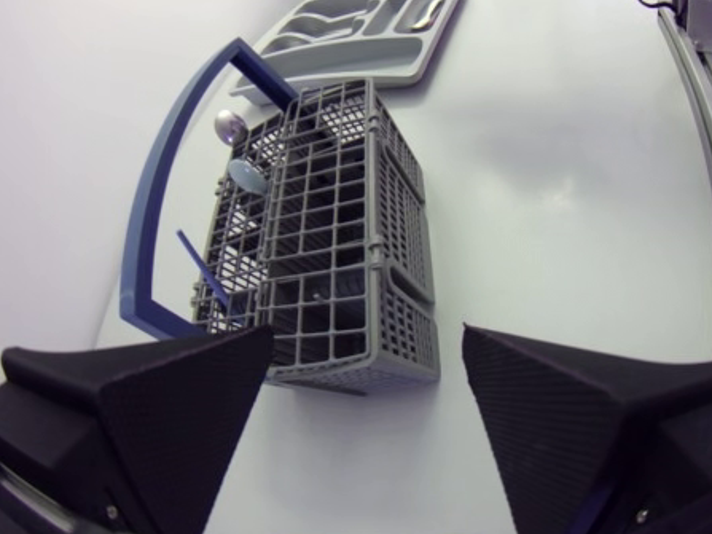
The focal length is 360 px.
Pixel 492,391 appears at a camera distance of 8.4 centimeters.
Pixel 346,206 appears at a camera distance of 22.1 centimeters.
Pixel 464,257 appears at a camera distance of 29.2 centimeters.
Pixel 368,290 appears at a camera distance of 18.9 centimeters.
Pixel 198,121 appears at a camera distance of 71.3 centimeters.
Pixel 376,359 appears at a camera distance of 18.1 centimeters.
